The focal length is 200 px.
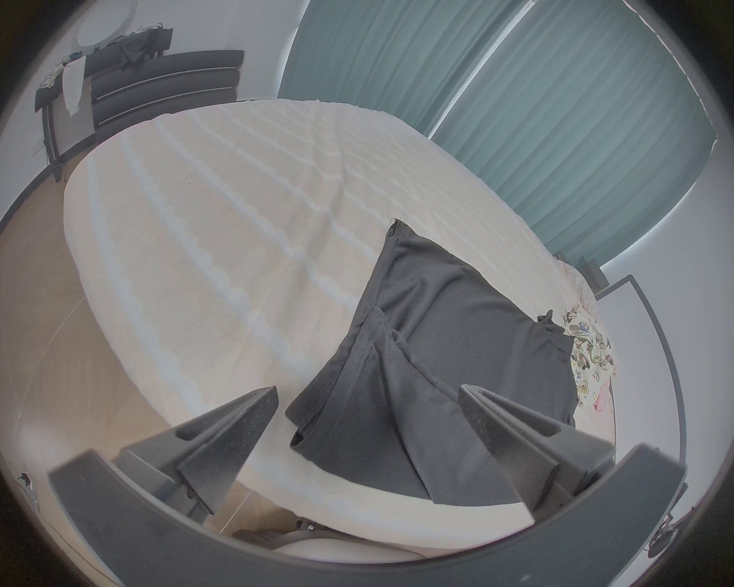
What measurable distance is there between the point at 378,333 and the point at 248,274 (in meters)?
0.134

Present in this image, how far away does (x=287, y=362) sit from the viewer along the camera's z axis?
14.7 cm

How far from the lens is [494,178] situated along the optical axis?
118.6cm

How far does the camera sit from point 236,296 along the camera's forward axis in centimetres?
15.2

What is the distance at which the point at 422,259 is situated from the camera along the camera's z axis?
0.278 metres

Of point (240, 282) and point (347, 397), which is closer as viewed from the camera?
point (347, 397)

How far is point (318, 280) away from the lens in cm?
19.7

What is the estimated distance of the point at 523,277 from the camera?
47.4 centimetres

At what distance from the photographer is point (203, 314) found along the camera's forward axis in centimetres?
13.3

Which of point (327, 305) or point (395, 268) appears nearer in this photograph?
point (327, 305)

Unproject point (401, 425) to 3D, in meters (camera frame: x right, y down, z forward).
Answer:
(0.030, 0.111, 0.147)

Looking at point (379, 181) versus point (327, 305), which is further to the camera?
point (379, 181)

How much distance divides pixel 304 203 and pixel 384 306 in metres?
0.170

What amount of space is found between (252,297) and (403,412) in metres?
0.164

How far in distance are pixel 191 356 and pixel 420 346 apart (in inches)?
8.17

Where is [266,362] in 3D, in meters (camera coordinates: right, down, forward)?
(-0.078, 0.053, 0.139)

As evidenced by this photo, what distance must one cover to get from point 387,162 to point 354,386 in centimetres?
50.0

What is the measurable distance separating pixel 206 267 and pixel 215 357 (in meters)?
0.083

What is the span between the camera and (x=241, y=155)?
24.2 cm

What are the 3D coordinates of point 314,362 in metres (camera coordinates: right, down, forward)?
(-0.043, 0.057, 0.156)

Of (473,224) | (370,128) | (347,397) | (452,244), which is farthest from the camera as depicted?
(370,128)

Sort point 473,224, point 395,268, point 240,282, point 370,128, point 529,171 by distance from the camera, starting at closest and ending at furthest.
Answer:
point 240,282, point 395,268, point 473,224, point 370,128, point 529,171

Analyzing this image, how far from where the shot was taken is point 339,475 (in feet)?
0.373
